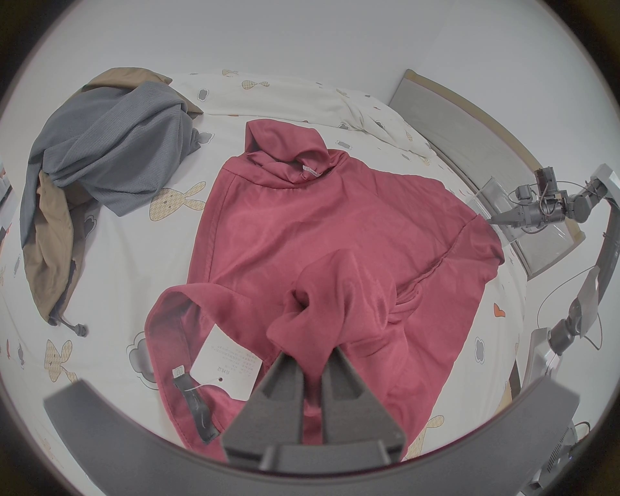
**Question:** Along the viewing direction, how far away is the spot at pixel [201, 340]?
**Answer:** 0.106 meters.

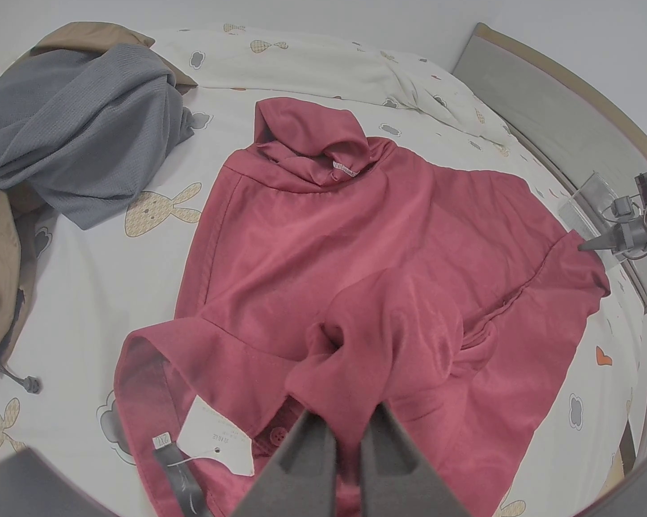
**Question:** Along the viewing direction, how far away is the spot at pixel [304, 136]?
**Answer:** 0.219 meters.

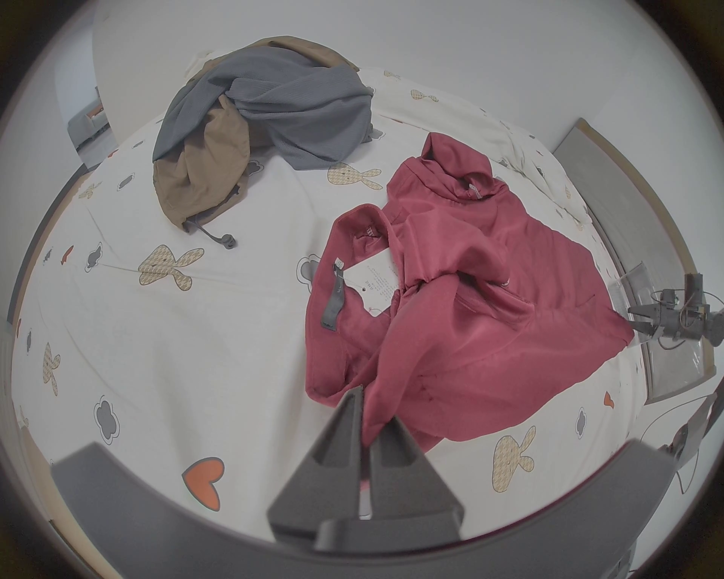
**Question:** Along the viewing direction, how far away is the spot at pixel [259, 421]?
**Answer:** 0.112 meters.

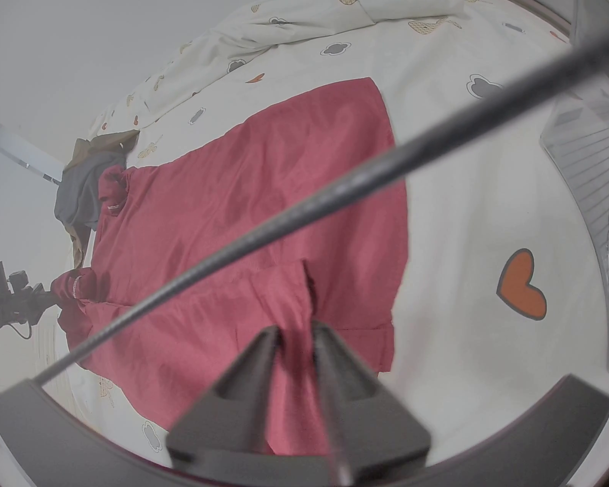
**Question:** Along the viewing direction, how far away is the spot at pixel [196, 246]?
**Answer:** 0.176 meters.

